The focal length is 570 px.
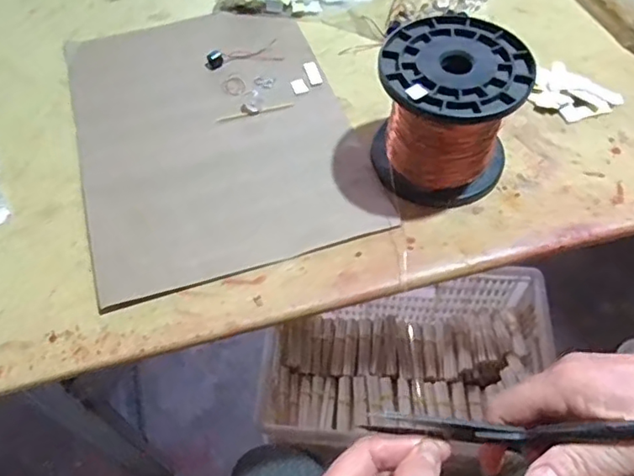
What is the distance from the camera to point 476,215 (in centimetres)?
40.0

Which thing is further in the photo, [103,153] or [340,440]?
[340,440]

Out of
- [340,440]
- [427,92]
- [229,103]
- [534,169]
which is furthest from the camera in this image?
[340,440]

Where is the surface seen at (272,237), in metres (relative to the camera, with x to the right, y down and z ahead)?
(-0.031, 0.000, 0.394)

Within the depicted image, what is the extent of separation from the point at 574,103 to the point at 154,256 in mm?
347

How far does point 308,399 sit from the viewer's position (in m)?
0.922

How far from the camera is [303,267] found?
37.9 centimetres

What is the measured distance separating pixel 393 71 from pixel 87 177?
23.6 cm

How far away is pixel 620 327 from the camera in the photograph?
1183 mm

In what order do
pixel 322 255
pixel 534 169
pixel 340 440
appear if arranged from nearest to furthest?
pixel 322 255, pixel 534 169, pixel 340 440

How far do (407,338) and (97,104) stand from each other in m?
0.676

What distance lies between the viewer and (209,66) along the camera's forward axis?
490 millimetres

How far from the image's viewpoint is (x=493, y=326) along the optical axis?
0.983m

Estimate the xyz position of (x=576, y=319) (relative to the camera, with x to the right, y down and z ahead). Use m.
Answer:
(0.542, 0.169, 1.195)

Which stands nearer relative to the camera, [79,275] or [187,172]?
[79,275]

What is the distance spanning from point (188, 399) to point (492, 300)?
0.587 m

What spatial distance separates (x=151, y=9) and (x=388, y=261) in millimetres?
343

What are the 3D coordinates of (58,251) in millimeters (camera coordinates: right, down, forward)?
(-176, 9, 390)

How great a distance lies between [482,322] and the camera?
0.984 m

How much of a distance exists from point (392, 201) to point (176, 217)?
153 mm

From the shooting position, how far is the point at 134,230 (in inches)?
15.69

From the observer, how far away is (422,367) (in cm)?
95.9

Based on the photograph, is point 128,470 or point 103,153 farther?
point 128,470
